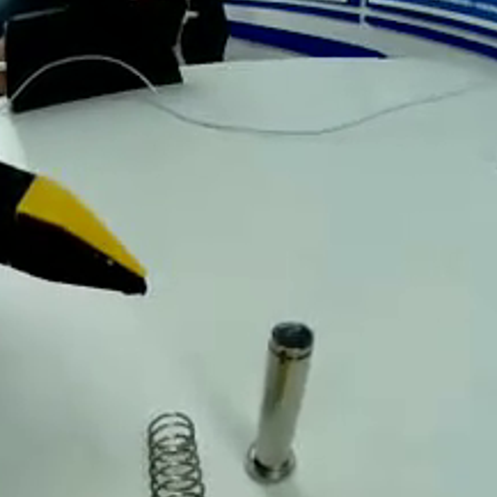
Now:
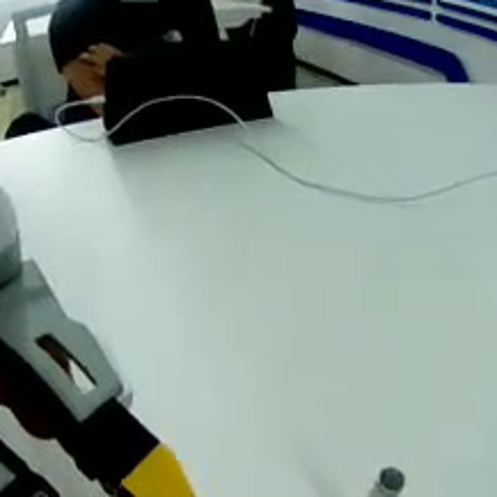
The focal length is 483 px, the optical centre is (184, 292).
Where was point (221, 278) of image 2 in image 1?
[109, 203]
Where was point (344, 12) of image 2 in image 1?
[274, 20]
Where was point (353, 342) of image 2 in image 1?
[260, 250]
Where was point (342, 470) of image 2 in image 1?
[249, 380]
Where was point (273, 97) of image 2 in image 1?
[185, 67]
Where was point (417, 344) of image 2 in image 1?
[339, 250]
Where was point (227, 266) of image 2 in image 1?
[118, 193]
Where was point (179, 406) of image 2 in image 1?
[45, 321]
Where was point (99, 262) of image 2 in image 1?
out of view
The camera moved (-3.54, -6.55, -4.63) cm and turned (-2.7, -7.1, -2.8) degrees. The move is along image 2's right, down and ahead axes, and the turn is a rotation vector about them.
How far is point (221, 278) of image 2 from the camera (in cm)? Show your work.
Match in image 1: (109, 203)
Lens distortion: small
With the camera's turn undone = (109, 203) rotated by (2.7, 7.1, 2.8) degrees = (174, 178)
Shift in y = 178 - 278 = -100 px
Pixels from centre = 178 - 292 = -114 px
Depth = (focal length · move down - pixels from centre · move ahead) / shift = (483 · (-6.55) - (-114) · (-4.63)) / (-100) = (-3163.65 - 527.82) / (-100) = -3691.47 / (-100) = 36.9 cm
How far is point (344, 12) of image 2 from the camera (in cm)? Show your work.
Match in image 1: (274, 20)
Lens distortion: too large to triangulate
Estimated depth ≈ 308.1 cm
